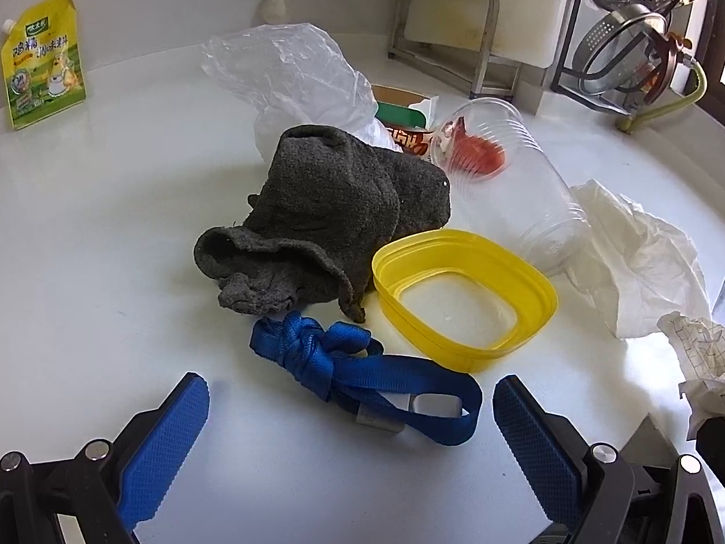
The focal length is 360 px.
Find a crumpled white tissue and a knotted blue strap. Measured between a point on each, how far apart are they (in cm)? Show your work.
Crumpled white tissue: at (635, 255), depth ≈ 13.0 cm
Knotted blue strap: at (352, 371), depth ≈ 11.5 cm
Offset in the image plane ≈ 14.3 cm
Depth offset = 13.0 - 11.5 = 1.5 cm
Straight-line distance = √(offset in the image plane² + depth offset²) = √(14.3² + 1.5²) = 14.4 cm
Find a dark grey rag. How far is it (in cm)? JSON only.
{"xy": [317, 220], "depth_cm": 15.7}
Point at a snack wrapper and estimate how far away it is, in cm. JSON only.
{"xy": [410, 133], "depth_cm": 22.6}
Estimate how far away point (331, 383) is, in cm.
11.6
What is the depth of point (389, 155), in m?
0.165
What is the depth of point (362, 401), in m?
0.114
